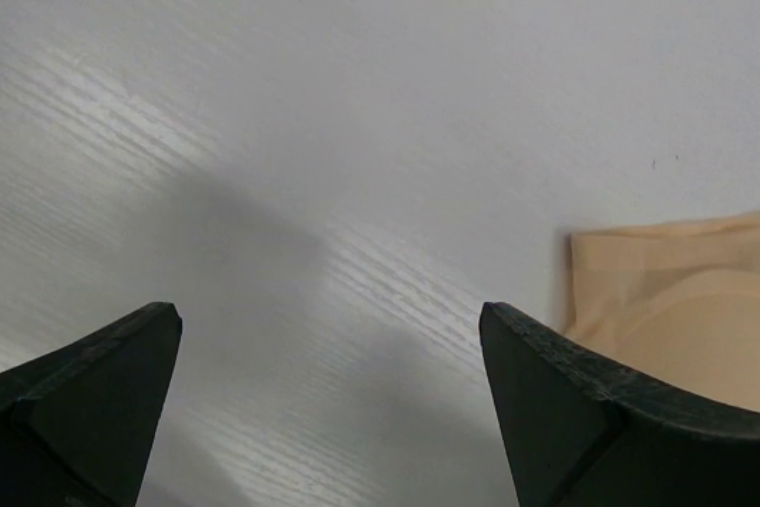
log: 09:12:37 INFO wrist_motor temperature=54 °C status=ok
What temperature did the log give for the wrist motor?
54 °C

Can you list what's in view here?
Two dark gripper fingers, a pale grained surface, and part of a beige, soft-looking item at the right edge.

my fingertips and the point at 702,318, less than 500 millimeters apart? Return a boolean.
true

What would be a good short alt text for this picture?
Open gripper above a pale surface, beige item at right

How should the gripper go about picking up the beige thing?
Pinch an edge gently and lift slowly, since it looks thin and soft.

